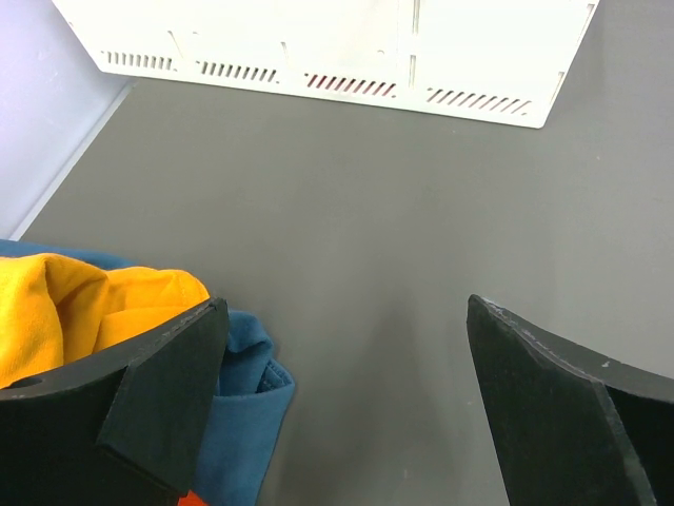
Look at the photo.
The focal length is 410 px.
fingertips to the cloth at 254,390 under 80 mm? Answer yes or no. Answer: yes
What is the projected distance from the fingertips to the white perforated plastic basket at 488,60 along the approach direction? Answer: 145 mm
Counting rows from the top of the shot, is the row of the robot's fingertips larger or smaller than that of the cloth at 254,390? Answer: smaller
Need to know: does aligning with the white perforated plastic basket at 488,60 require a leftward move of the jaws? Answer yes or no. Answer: no
